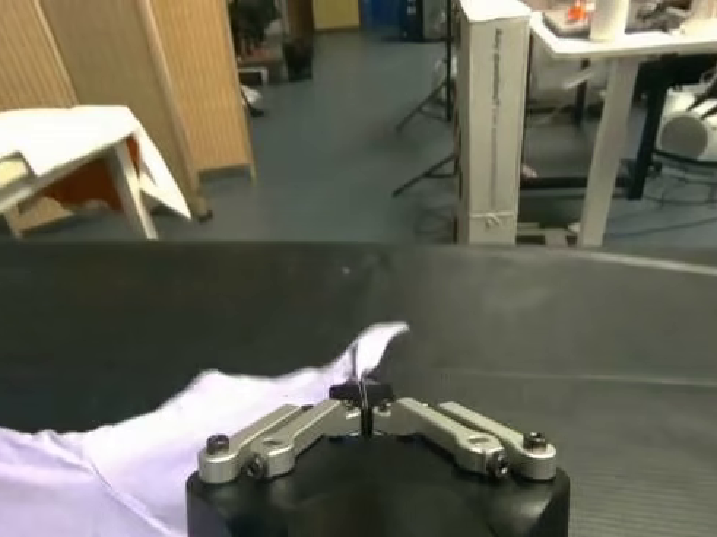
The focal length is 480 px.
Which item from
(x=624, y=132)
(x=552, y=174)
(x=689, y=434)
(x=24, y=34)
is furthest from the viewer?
(x=552, y=174)

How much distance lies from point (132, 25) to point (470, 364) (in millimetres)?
2057

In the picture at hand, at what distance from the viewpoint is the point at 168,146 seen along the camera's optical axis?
6.894 feet

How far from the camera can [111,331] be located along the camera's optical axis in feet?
1.23

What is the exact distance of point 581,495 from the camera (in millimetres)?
234

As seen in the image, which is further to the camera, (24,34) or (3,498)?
(24,34)

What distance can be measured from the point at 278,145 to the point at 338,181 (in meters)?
0.79

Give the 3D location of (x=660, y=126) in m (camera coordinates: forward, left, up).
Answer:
(2.244, -1.374, 0.647)

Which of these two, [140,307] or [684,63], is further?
[684,63]

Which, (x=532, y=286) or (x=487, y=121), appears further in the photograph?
(x=487, y=121)

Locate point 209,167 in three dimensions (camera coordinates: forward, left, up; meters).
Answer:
(2.598, 0.816, 0.553)

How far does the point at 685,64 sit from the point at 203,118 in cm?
239.4

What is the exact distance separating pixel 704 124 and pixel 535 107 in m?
1.19

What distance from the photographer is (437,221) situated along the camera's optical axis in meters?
2.10

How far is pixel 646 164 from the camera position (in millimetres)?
1965

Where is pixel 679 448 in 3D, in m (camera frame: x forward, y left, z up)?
(0.250, -0.164, -0.092)

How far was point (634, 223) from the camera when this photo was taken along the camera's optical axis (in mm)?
1918

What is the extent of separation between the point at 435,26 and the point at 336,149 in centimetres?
342.2

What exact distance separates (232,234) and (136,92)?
71.6cm

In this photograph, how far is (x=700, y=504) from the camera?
0.742ft

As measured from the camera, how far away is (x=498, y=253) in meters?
0.41

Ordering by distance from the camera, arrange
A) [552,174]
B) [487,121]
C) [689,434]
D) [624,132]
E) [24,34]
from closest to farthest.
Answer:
[689,434]
[487,121]
[624,132]
[24,34]
[552,174]

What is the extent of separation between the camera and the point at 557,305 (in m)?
0.35
